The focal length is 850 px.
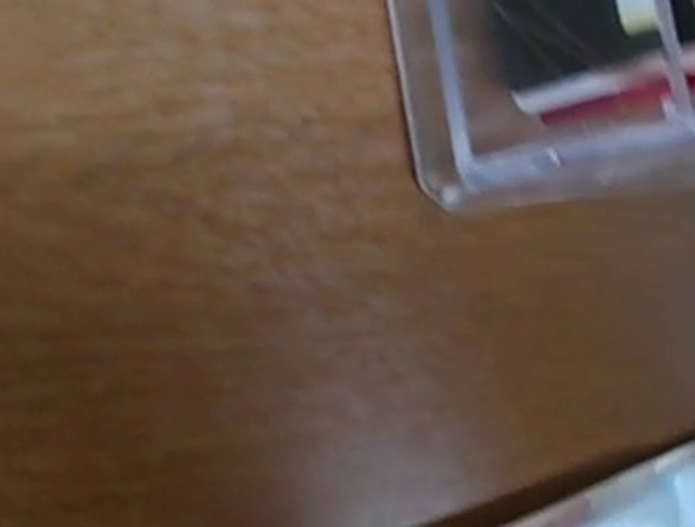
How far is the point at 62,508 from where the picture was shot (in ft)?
0.371

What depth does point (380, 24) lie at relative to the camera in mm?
136

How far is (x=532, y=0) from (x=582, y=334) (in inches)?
2.29

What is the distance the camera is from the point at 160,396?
120 millimetres

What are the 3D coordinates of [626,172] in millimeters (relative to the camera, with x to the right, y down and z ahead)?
(50, -18, 148)

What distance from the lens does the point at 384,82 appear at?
0.135m

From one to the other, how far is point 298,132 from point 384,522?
6.2 cm

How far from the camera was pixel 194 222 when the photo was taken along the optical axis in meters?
0.124

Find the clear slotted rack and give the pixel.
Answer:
(542,166)

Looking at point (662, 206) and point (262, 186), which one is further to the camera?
point (662, 206)

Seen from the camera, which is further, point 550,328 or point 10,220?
point 550,328

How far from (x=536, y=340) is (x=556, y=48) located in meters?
0.049

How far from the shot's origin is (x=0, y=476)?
0.364 feet

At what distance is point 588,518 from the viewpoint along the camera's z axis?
139 millimetres

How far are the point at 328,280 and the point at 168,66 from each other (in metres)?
0.042

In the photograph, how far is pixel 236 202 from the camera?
12.6cm

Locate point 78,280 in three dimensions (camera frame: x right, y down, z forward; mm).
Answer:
(-39, 1, 118)
